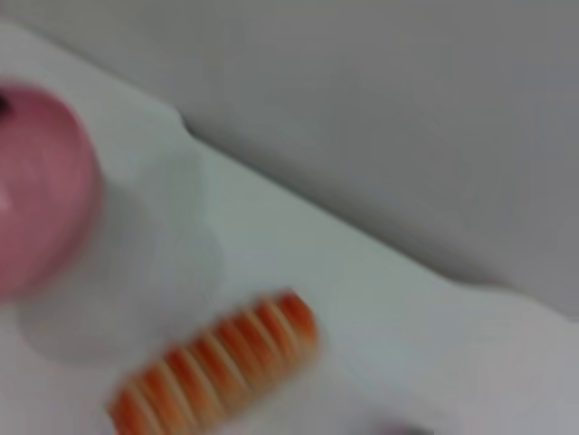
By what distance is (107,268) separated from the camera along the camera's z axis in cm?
43.6

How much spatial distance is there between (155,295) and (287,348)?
12.1 centimetres

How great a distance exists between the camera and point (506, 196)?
0.362 metres

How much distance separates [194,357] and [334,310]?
11.3 cm

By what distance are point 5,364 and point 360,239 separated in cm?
27.5

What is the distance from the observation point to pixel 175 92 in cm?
56.1

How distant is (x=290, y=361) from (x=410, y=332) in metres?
0.093

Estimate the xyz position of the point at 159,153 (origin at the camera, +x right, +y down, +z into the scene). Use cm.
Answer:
(-13.1, -6.3, 52.9)

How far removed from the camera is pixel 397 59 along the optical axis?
0.345 metres

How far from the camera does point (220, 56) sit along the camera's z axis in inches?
18.68

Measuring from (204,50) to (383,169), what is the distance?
193 millimetres

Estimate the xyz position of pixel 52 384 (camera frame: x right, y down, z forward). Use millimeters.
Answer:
(-162, 111, 369)

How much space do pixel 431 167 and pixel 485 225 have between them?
57 mm

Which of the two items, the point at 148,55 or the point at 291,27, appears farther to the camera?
the point at 148,55

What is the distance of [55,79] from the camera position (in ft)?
2.016

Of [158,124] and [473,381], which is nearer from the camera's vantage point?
[473,381]

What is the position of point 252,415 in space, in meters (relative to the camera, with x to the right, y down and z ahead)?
(-0.028, 0.126, 0.355)

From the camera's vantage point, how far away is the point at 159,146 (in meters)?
0.537

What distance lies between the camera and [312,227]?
18.21 inches

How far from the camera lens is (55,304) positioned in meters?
0.413

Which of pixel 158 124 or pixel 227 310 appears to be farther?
pixel 158 124
